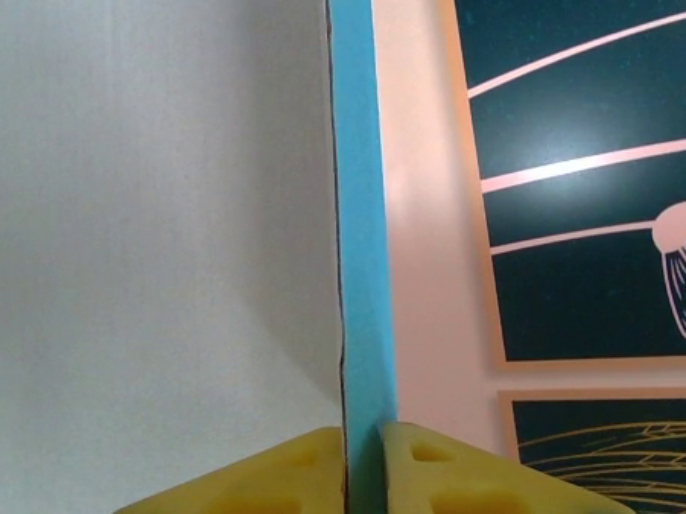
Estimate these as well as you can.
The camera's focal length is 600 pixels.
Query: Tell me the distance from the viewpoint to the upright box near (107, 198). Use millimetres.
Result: 128 millimetres.
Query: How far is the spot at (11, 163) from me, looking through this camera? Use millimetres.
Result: 131 millimetres.
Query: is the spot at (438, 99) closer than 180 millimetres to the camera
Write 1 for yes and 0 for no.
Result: 0
